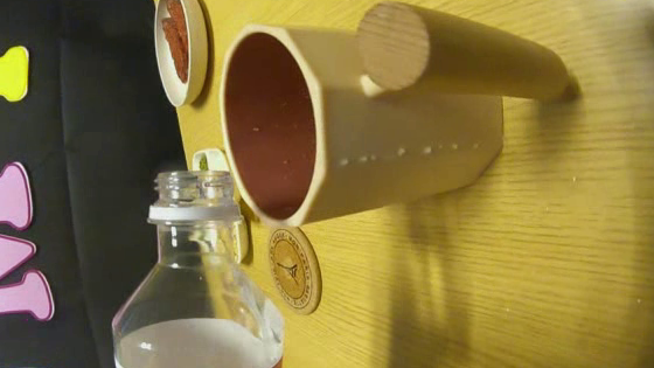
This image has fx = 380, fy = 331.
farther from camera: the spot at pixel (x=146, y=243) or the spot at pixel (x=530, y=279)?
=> The spot at pixel (x=146, y=243).
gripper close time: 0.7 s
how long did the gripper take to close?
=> The gripper took 0.7 s to close.
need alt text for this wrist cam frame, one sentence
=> A clear bottle near a cream faceted vessel with a thick handle, on a wood-grain table.
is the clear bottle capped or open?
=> Open, no cap
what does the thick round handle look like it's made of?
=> Light wood
